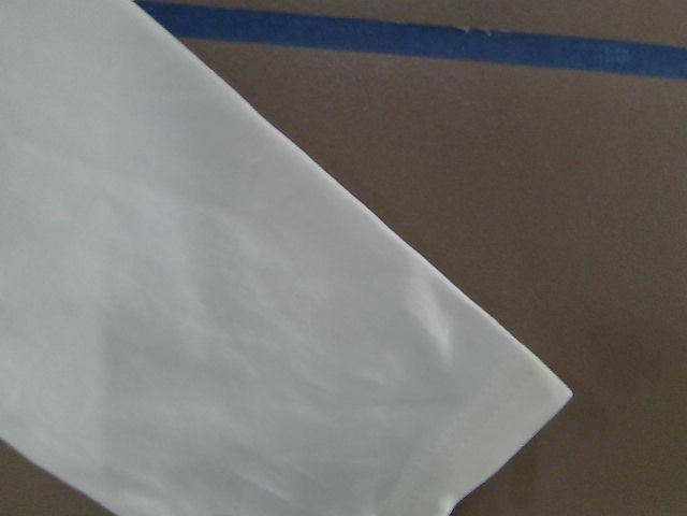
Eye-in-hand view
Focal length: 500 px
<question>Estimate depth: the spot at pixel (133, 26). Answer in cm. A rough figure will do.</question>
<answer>The camera is 15 cm from the spot at pixel (133, 26).</answer>
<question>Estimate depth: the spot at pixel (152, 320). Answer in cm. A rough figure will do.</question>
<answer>The camera is 16 cm from the spot at pixel (152, 320).</answer>
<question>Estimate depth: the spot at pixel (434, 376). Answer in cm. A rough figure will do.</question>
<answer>The camera is 16 cm from the spot at pixel (434, 376).</answer>
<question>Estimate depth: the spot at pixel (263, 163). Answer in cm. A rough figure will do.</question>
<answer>The camera is 16 cm from the spot at pixel (263, 163).</answer>
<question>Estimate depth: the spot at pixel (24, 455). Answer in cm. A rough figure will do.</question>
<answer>The camera is 15 cm from the spot at pixel (24, 455).</answer>
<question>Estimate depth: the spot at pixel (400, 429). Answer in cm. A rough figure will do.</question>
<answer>The camera is 16 cm from the spot at pixel (400, 429).</answer>
